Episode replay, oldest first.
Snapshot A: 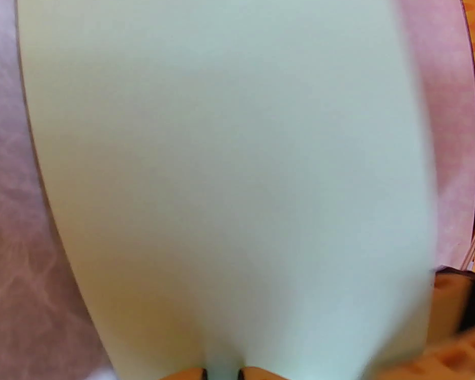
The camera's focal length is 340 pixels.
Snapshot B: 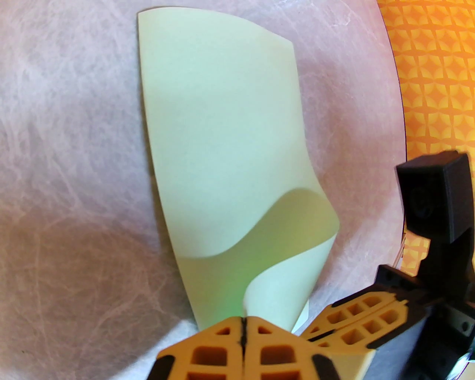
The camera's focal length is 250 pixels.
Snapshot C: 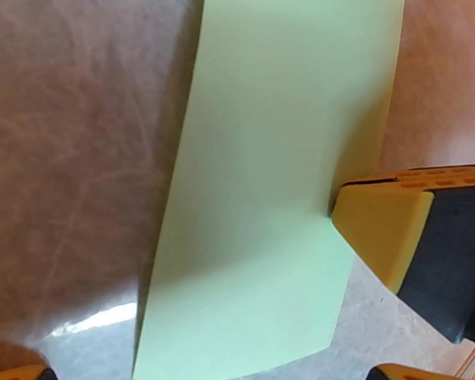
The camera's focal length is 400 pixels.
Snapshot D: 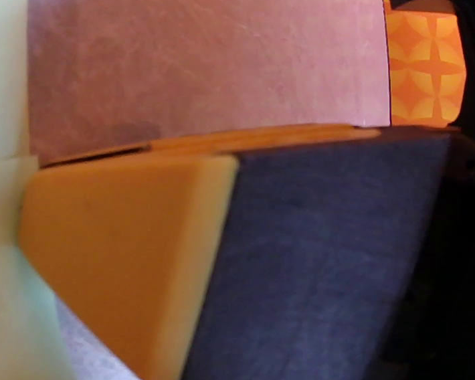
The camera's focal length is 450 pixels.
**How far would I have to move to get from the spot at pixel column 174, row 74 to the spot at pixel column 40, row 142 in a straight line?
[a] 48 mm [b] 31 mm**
[a]

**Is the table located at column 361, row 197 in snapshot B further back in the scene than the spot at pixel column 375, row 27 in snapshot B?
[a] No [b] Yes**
[a]

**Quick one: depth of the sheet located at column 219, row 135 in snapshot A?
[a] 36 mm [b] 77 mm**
[b]

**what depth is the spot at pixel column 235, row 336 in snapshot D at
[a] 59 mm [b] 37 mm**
[a]

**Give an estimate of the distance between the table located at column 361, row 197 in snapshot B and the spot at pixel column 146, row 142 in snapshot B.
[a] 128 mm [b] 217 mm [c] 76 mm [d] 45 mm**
[b]

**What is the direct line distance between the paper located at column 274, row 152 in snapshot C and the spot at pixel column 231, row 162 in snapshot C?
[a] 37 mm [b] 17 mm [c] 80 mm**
[b]

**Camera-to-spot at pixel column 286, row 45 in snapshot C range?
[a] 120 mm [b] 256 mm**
[a]

